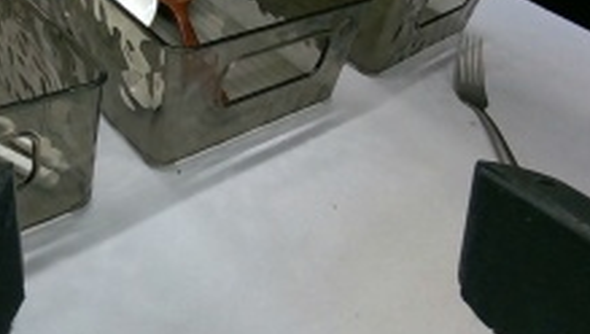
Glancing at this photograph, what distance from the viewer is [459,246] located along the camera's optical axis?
0.331m

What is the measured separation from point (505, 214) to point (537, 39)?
51.4 centimetres

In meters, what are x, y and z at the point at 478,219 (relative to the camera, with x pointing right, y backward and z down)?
(0.029, -0.100, 0.008)

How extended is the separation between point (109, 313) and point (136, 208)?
62 millimetres

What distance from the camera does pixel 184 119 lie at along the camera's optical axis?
295 millimetres

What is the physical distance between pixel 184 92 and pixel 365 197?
0.398ft

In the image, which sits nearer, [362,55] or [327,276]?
[327,276]

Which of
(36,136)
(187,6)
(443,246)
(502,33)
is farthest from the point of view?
(502,33)

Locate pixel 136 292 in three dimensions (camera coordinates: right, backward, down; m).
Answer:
(-0.070, -0.250, 0.055)

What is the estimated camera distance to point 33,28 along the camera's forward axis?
26.5 centimetres

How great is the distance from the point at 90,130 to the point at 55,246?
0.058 metres

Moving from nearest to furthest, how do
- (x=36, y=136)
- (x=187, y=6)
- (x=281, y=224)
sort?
(x=36, y=136)
(x=281, y=224)
(x=187, y=6)

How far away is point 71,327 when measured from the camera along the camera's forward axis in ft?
0.750

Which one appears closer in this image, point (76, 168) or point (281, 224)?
point (76, 168)

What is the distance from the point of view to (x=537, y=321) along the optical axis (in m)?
0.090

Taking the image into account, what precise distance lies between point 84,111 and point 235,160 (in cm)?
11.5

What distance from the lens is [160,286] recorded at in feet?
0.841

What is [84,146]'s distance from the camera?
0.247 meters

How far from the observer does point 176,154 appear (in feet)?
1.018

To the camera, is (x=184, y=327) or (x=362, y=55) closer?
(x=184, y=327)

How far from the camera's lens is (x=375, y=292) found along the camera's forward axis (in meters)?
0.291

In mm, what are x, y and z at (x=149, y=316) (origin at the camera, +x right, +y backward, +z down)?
(-62, -244, 64)

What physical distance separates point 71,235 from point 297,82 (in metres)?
0.163
